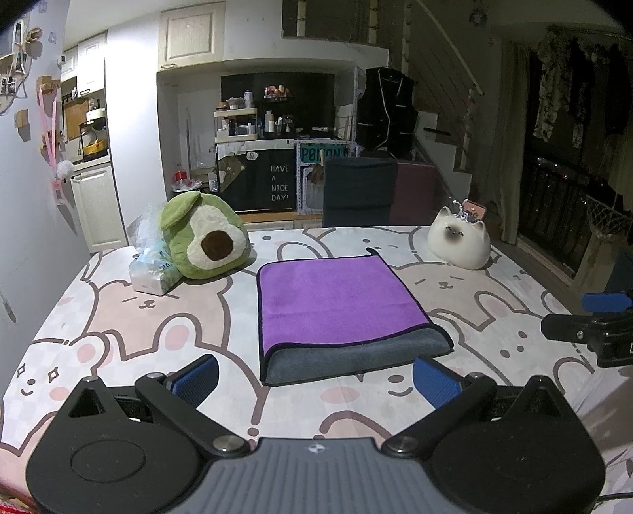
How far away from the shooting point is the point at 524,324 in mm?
485

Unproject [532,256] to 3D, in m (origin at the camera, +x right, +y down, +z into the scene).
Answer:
(2.210, -0.336, 2.412)

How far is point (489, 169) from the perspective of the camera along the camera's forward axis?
267.6 cm

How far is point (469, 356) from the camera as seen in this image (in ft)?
1.393

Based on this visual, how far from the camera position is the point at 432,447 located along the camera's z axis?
0.198 feet

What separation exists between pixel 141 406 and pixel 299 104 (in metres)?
2.617

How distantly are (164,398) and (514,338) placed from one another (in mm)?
567

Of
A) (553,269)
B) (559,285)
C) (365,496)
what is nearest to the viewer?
(365,496)

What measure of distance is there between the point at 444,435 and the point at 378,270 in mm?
582

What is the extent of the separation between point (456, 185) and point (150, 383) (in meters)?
2.784

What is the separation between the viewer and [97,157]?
169.0 cm

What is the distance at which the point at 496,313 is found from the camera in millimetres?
518

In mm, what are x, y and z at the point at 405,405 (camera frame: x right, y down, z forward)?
(118, 153, 356)

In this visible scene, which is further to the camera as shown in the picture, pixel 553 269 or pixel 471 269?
pixel 553 269

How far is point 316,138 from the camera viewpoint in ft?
6.897

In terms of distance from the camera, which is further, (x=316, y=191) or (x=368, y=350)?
(x=316, y=191)

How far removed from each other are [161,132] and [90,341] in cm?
196.9

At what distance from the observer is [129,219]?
2.004 meters

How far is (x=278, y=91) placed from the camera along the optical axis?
71.05 inches

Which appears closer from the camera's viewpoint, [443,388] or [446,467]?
[446,467]

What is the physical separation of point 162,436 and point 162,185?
2332 millimetres

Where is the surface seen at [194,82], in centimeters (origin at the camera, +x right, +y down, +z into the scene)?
(-101.1, -172.5, 187.6)

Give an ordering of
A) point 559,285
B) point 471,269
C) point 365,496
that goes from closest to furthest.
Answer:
point 365,496 < point 471,269 < point 559,285
